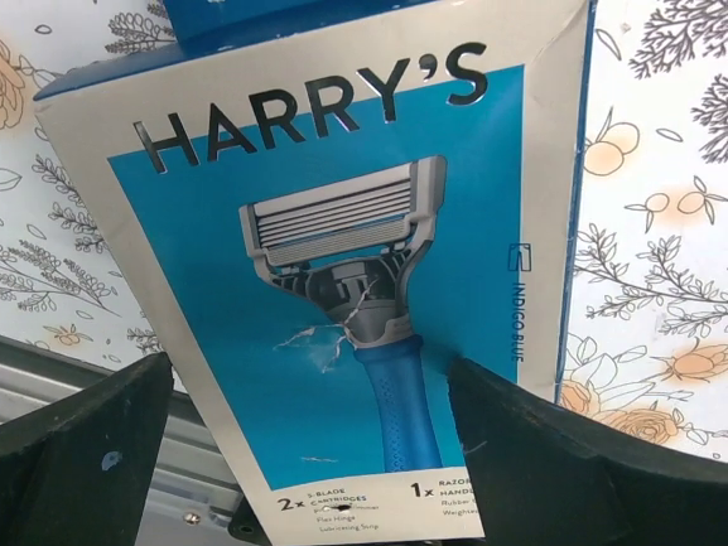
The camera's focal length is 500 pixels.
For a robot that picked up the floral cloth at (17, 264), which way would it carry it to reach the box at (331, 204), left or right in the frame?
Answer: right
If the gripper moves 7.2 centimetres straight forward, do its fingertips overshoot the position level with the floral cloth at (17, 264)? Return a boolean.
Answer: true
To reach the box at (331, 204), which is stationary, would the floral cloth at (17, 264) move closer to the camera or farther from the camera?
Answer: closer
